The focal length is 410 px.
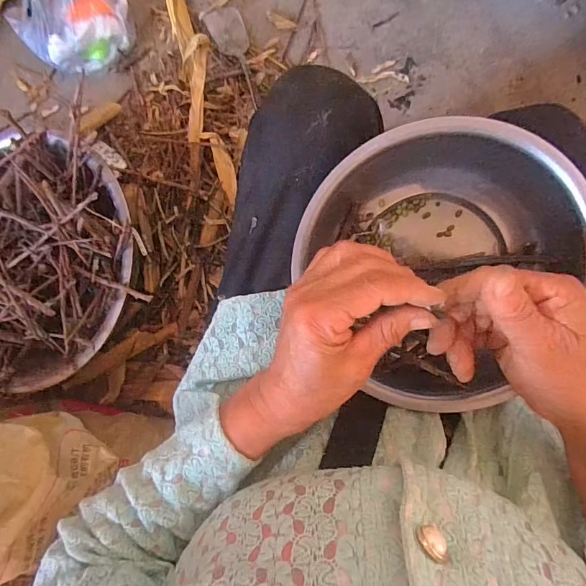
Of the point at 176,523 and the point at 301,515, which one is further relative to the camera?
the point at 176,523

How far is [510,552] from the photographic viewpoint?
0.206 m

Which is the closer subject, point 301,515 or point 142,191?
point 301,515

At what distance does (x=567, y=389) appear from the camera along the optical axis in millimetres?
231

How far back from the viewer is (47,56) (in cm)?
70.0

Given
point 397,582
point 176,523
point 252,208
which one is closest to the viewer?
point 397,582

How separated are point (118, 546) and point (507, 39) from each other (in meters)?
0.905

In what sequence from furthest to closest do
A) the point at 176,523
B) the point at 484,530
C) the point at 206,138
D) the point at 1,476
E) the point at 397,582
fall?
the point at 206,138
the point at 1,476
the point at 176,523
the point at 484,530
the point at 397,582

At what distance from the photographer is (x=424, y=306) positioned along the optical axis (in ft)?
0.797

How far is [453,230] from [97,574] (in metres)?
0.355

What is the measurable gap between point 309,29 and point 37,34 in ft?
1.505

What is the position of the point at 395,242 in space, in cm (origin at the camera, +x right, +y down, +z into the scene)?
(8.6, -4.2, 35.5)

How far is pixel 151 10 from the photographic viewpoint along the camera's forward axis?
762 millimetres

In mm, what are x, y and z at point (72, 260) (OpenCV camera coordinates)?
(-326, -47, 591)

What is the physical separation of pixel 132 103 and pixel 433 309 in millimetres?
726

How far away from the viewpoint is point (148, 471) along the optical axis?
0.283 meters

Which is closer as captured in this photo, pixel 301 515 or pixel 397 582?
pixel 397 582

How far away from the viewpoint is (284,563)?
20.1 cm

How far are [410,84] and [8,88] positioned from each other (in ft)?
2.457

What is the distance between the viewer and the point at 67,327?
0.558 m

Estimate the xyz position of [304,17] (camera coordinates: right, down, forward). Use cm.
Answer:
(1.8, -48.7, 75.4)

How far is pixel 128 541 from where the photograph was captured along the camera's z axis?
26.7 cm

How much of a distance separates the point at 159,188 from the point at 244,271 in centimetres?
44.8
